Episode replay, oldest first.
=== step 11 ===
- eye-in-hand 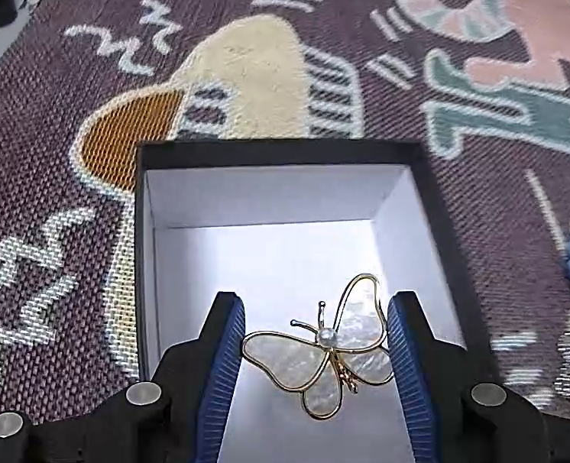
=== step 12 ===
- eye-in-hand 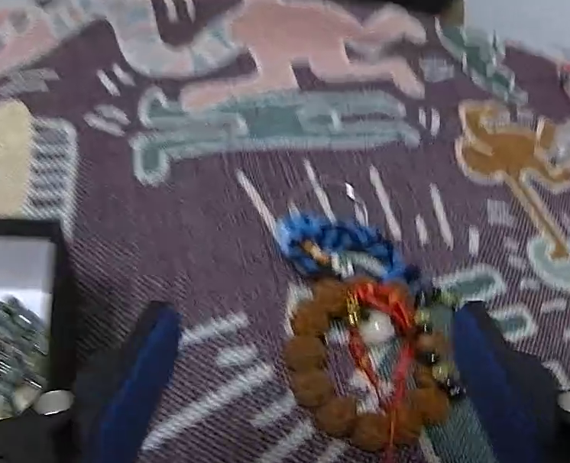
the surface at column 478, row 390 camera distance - 97 mm
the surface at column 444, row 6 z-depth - 598 mm
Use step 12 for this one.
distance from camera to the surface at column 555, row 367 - 251 mm
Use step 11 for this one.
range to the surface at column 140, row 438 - 72 mm
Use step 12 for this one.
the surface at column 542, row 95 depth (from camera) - 483 mm
